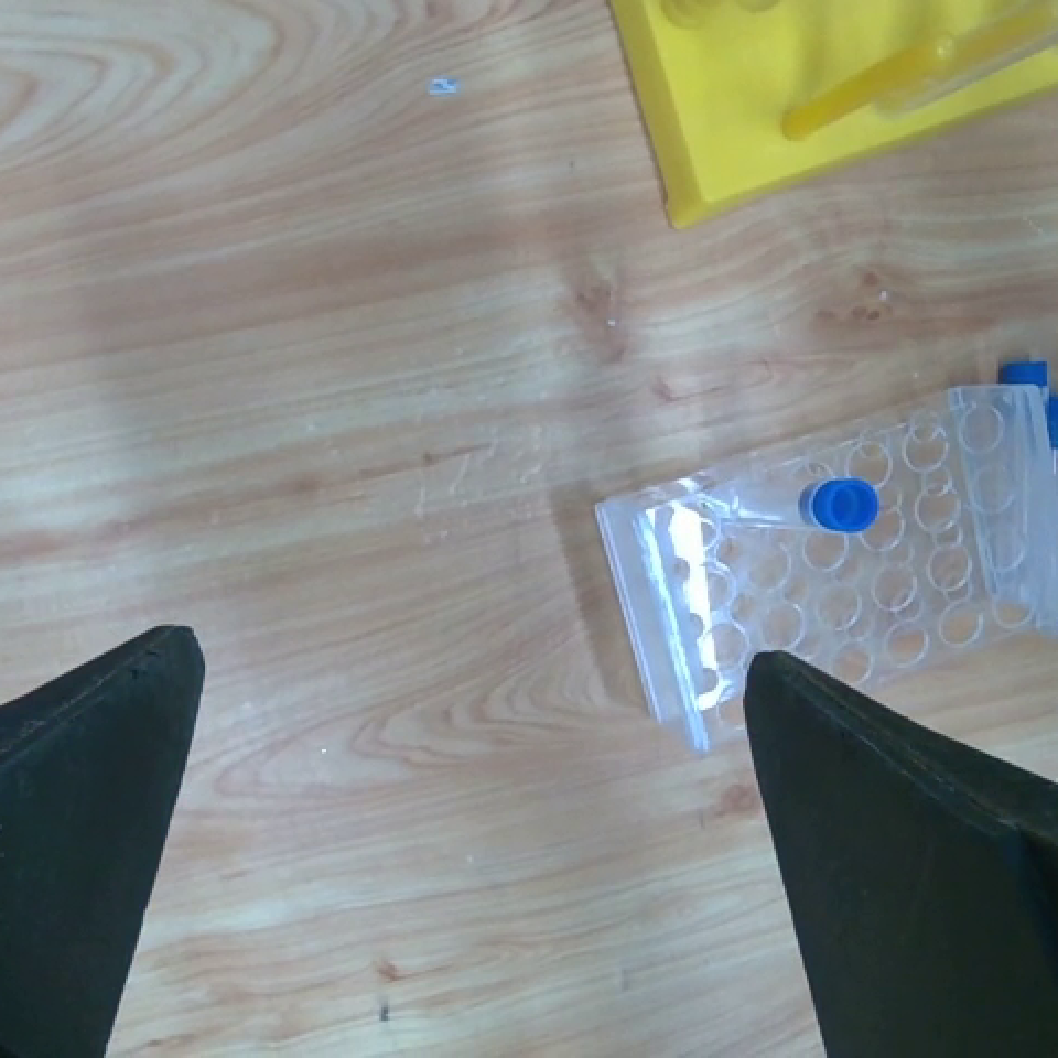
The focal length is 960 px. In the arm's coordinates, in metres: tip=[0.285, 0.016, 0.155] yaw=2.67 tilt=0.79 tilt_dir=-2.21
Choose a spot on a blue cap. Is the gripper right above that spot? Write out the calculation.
Blue cap: pixel (843, 501)
Where the gripper would land: (398, 552)
Error right in the image ~ 0.098 m
Error up in the image ~ 0.022 m
Image right, in the arm's axes = (cos(yaw), sin(yaw)) = (cos(2.67), sin(2.67)) = (-0.891, 0.454)
Image up, in the arm's axes = (-sin(yaw), cos(yaw)) = (-0.454, -0.891)
Move = error right * image right + error up * image up = 0.098 * (-0.891, 0.454) + 0.022 * (-0.454, -0.891) = (-0.097, 0.025) m
Goal = tip + move = (0.285, 0.016) + (-0.097, 0.025) = (0.188, 0.041) m
Distance to move = sqrt((-0.097)**2 + 0.025**2) = 0.100 m
Lined up (within 0.02 m)? 0.100 >= 0.02, so no
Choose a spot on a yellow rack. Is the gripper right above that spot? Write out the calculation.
Yellow rack: pixel (790, 87)
Where the gripper would land: (398, 552)
Error right in the image ~ 0.112 m
Error up in the image ~ 0.140 m
Image right, in the arm's axes = (cos(yaw), sin(yaw)) = (cos(2.67), sin(2.67)) = (-0.891, 0.454)
Image up, in the arm's axes = (-sin(yaw), cos(yaw)) = (-0.454, -0.891)
Move = error right * image right + error up * image up = 0.112 * (-0.891, 0.454) + 0.140 * (-0.454, -0.891) = (-0.163, -0.074) m
Goal = tip + move = (0.285, 0.016) + (-0.163, -0.074) = (0.122, -0.058) m
Distance to move = sqrt((-0.163)**2 + (-0.074)**2) = 0.179 m
Lined up (within 0.02 m)? 0.179 >= 0.02, so no
